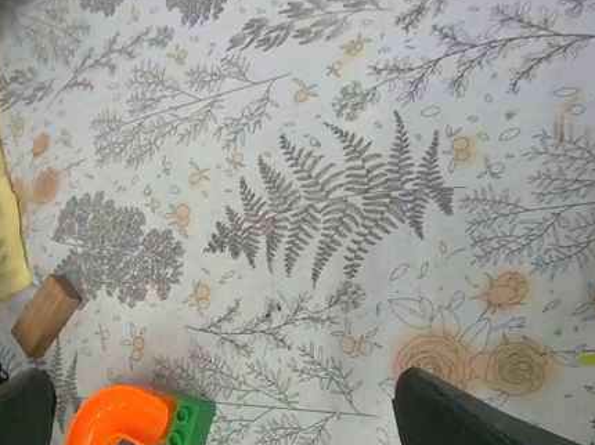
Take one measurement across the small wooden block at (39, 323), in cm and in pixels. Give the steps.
Physical size ≈ 6.3 cm
Opposite edges: (22, 348), (68, 282)
Apparent size = √((68 - 22)² + (348 - 282)²) = 80 px
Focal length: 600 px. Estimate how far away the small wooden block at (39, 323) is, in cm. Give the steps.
Depth = focal length · physical size / apparent size = 600 · 6.3 / 80 = 47.2 cm
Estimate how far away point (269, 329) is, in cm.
36.8
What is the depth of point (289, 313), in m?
0.36
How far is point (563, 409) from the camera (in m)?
0.28
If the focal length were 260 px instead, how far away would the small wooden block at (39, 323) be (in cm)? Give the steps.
Depth = focal length · physical size / apparent size = 260 · 6.3 / 80 = 20.5 cm
